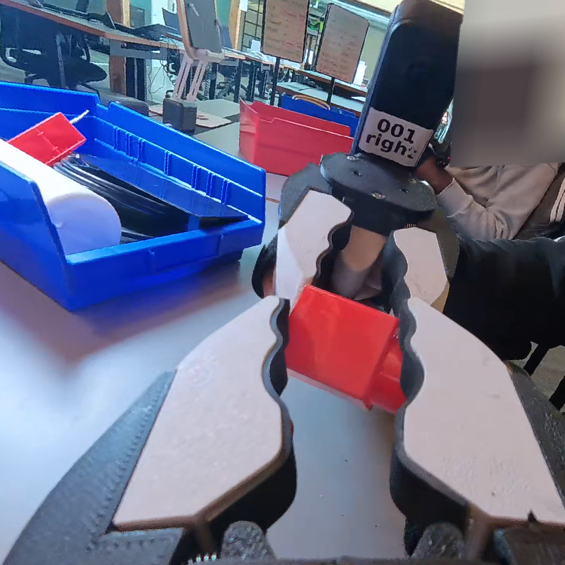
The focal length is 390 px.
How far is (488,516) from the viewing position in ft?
0.17

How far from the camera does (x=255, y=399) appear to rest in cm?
8.4

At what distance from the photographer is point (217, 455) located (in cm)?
7.1

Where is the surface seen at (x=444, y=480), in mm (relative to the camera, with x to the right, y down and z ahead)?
(29, 35, 60)

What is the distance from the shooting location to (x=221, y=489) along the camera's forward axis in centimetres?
6.5

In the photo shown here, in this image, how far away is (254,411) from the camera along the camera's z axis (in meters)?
0.08

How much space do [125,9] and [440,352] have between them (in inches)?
233.61

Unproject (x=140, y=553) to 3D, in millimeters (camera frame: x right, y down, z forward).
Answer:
(-21, 41, 57)

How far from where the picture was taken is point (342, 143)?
819 mm

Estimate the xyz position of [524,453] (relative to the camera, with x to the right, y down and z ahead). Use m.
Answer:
(0.046, 0.033, 0.063)

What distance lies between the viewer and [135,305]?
1.148ft

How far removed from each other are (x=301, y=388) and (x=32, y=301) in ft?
0.71

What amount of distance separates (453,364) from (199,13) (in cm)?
120.6

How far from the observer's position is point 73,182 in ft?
1.19

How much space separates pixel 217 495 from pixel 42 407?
0.23 m

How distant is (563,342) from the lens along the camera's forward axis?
367 millimetres
